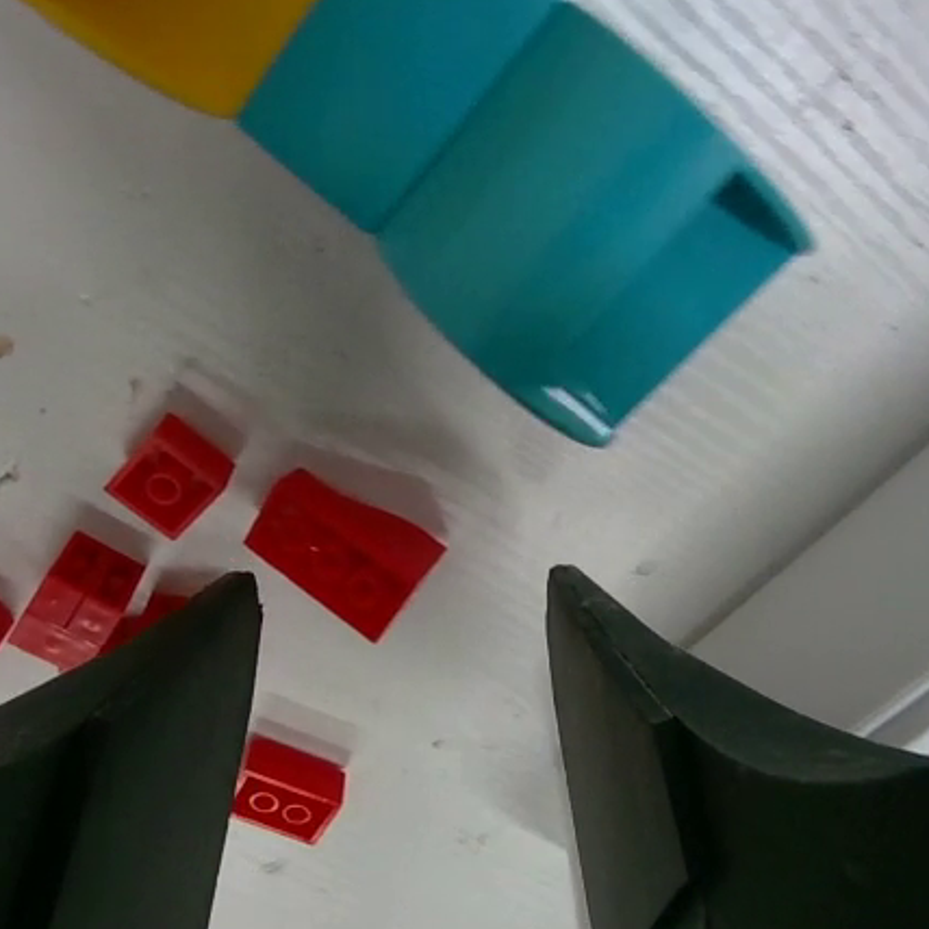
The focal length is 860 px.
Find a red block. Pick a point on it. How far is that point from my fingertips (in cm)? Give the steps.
Where the fingertips would meet: at (401, 588), depth ≈ 14.9 cm
Red block: at (363, 558), depth ≈ 15.6 cm
Forward = object depth - fingertip depth = 15.6 - 14.9 = 0.7 cm
Right of the fingertips ≈ -0.7 cm
Down from the fingertips ≈ -0.4 cm
Total distance = √(forward² + right² + down²) = √(0.7² + (-0.7)² + (-0.4)²) = 1.1 cm
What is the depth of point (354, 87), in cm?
8.7
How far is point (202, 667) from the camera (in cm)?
11.2
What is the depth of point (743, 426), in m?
0.16
